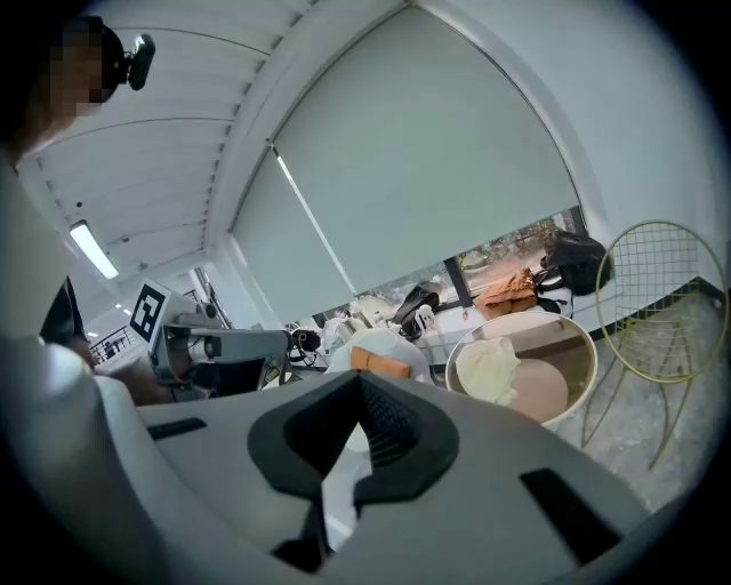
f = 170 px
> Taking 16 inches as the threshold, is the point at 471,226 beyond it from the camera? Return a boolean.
True
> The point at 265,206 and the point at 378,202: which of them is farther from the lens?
The more distant is the point at 265,206.
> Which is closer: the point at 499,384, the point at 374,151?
Pretty sure it's the point at 499,384.
